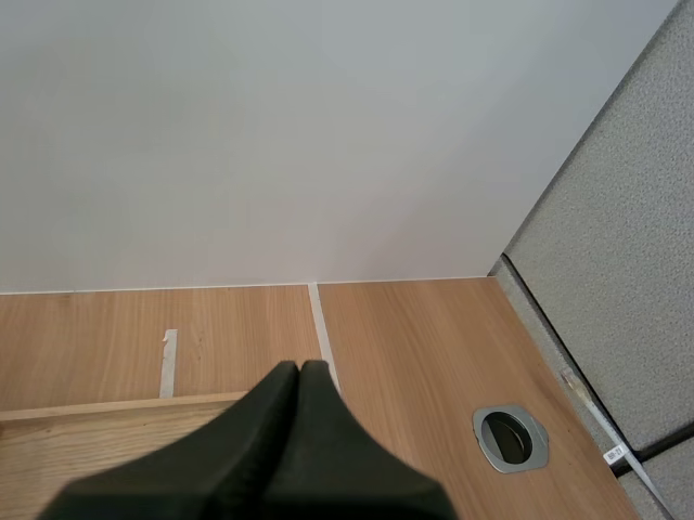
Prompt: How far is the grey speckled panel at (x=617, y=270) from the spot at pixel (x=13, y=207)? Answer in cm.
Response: 57.1 centimetres

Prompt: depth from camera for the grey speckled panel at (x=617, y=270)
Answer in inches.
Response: 16.4 inches

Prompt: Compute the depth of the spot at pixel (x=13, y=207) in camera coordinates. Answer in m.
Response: 0.369 metres

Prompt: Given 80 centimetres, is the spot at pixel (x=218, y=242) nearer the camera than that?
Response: yes

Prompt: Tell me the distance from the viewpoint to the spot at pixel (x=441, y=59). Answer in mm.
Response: 344 millimetres

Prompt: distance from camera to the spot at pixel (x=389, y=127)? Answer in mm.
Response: 385 millimetres

